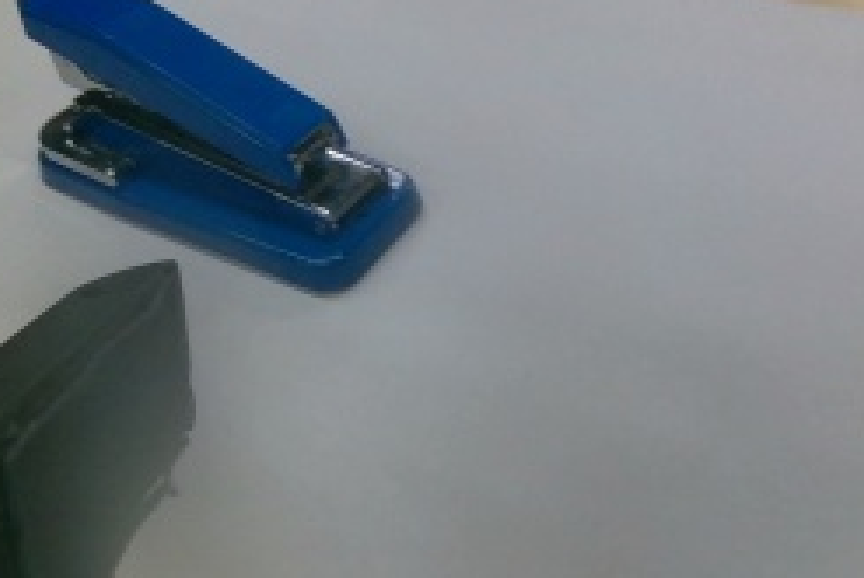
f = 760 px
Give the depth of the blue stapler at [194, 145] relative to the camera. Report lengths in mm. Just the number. 233
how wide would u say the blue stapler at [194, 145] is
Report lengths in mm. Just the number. 60
